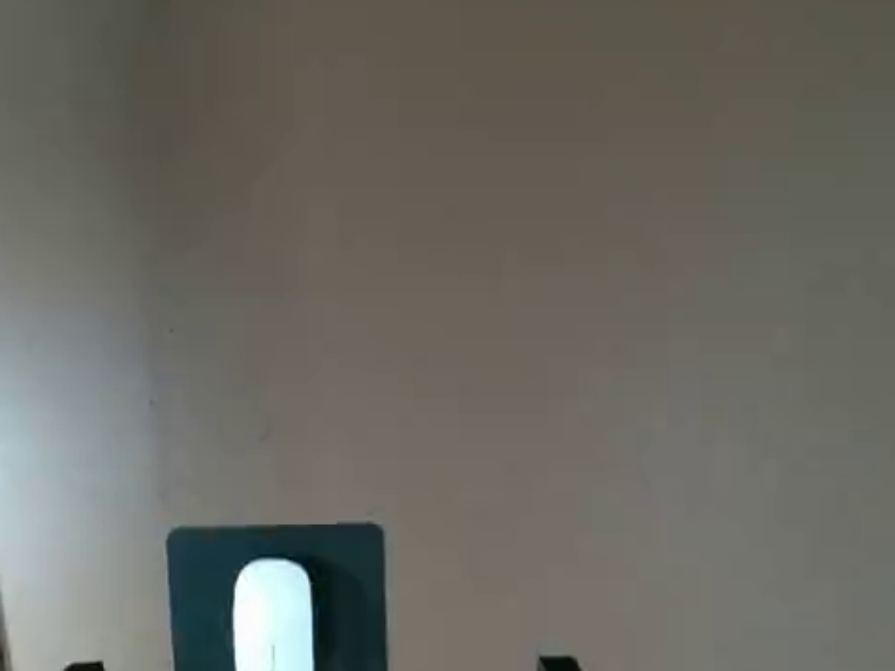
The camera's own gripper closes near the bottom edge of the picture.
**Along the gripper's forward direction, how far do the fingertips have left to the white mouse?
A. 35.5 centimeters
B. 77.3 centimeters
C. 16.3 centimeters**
A. 35.5 centimeters

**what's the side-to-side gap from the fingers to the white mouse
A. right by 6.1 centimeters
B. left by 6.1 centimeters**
B. left by 6.1 centimeters

